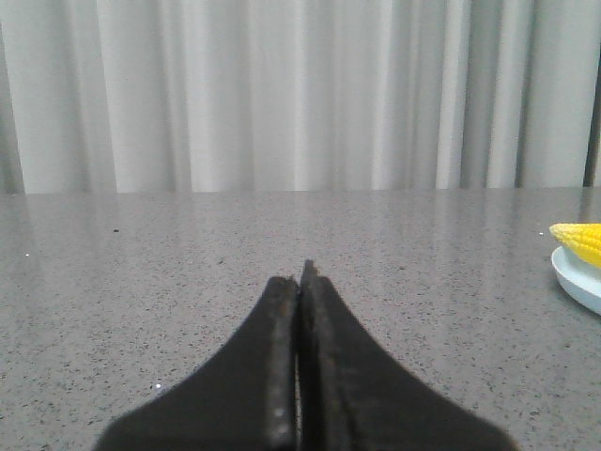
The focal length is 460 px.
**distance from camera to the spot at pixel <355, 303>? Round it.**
0.38 m

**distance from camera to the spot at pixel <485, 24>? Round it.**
0.73 m

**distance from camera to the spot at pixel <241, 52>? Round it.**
0.74 m

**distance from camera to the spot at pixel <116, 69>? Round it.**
0.73 m

